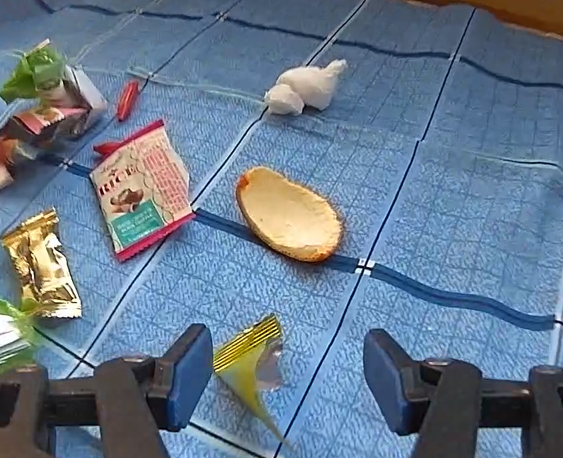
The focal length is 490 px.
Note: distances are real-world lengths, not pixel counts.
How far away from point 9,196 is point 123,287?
0.127 meters

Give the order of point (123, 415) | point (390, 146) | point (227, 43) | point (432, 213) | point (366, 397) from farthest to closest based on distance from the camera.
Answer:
1. point (227, 43)
2. point (390, 146)
3. point (432, 213)
4. point (366, 397)
5. point (123, 415)

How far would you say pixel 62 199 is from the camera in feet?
0.979

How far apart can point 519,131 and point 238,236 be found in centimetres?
19.5

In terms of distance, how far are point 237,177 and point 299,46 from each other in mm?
156

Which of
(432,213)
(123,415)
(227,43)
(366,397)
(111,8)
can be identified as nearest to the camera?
(123,415)

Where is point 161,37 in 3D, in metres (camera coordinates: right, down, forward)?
(-0.110, -0.173, 0.418)

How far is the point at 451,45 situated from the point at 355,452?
316mm

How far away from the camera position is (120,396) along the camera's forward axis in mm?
80

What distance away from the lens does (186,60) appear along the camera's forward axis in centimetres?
38.6

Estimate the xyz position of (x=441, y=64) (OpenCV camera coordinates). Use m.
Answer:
(0.121, -0.125, 0.351)

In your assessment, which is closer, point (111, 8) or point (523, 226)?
point (523, 226)

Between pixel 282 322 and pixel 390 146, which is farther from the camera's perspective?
pixel 390 146

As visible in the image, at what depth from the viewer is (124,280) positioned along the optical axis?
256 millimetres

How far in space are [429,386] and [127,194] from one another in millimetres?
229

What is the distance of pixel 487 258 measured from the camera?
240mm

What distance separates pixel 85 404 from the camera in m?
0.082

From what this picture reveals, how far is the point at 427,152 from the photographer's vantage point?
11.47 inches

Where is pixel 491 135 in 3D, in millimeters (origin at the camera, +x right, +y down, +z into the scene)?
(136, -60, 299)

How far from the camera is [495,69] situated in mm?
347

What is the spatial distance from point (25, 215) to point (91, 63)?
0.575ft

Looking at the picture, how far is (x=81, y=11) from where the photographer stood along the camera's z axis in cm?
48.1

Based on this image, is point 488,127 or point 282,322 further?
point 488,127
